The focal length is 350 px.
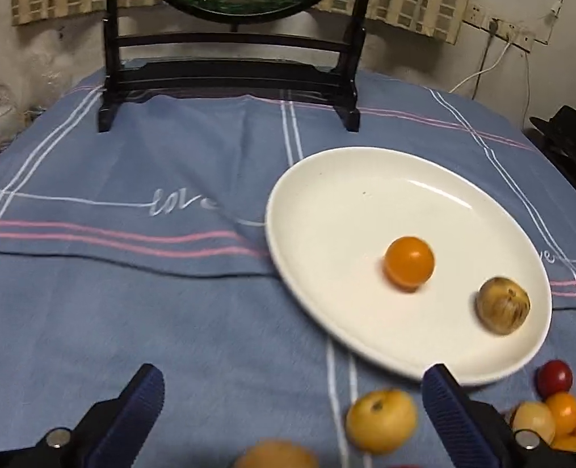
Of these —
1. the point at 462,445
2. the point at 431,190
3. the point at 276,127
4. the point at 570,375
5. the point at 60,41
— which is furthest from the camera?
the point at 60,41

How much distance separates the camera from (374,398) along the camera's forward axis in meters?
0.167

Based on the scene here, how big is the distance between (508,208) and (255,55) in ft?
3.049

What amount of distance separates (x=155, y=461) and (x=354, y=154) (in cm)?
31.1

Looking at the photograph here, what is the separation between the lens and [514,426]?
0.519 ft

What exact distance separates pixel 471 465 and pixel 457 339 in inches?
7.14

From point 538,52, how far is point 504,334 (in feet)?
4.495

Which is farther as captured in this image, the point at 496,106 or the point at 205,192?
the point at 496,106

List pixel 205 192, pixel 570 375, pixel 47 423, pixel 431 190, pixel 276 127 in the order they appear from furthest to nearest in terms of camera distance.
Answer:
1. pixel 276 127
2. pixel 431 190
3. pixel 205 192
4. pixel 570 375
5. pixel 47 423

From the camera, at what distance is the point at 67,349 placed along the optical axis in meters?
0.183

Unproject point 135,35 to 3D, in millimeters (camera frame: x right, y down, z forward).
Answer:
(-208, -280, 394)

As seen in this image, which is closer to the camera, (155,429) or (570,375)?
(155,429)

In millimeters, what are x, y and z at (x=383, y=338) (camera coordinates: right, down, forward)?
(64, 69, 221)

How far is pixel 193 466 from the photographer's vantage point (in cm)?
14.9

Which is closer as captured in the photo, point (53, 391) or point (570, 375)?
point (53, 391)

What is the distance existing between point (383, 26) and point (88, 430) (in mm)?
1220

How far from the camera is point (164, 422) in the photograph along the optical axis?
0.164 metres

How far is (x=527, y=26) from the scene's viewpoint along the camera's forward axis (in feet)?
2.987

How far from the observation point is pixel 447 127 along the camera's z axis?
0.506 m

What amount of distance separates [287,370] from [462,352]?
13.0 centimetres

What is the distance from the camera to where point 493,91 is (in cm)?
109.9

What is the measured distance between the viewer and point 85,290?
8.50 inches

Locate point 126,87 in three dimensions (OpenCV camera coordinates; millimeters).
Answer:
(-228, -216, 431)
